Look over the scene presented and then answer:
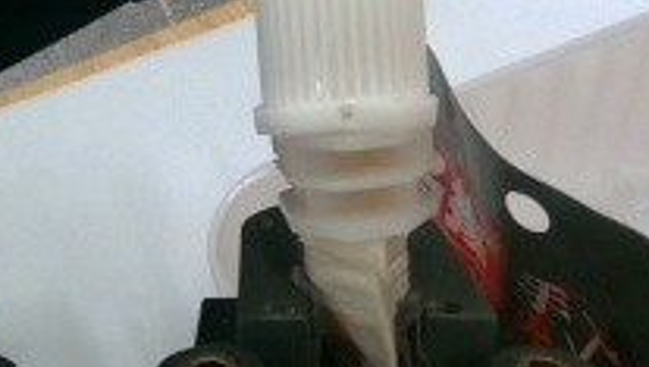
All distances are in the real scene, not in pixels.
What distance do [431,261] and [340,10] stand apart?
3.5cm

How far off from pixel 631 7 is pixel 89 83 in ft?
0.89

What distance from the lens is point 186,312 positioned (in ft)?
0.87

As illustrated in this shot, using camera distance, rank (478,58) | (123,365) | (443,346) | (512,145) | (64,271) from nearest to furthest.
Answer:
(443,346), (512,145), (123,365), (64,271), (478,58)

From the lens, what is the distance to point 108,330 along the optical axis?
0.27m

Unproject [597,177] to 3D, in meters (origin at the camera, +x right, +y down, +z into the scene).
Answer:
(0.097, -0.002, 0.251)

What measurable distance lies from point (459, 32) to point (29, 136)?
21.9 cm

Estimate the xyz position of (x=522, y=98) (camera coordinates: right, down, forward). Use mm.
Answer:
(57, -24, 203)

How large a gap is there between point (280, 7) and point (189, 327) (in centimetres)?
19.9

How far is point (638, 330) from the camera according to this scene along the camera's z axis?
81 millimetres

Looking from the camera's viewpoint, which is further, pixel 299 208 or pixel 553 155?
pixel 553 155

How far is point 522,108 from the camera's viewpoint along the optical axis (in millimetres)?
206

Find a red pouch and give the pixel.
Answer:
(584,302)

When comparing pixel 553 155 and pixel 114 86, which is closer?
pixel 553 155

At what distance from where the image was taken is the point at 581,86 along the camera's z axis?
8.24 inches

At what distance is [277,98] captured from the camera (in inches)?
3.30

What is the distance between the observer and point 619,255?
0.10 m

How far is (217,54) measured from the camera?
0.35 m
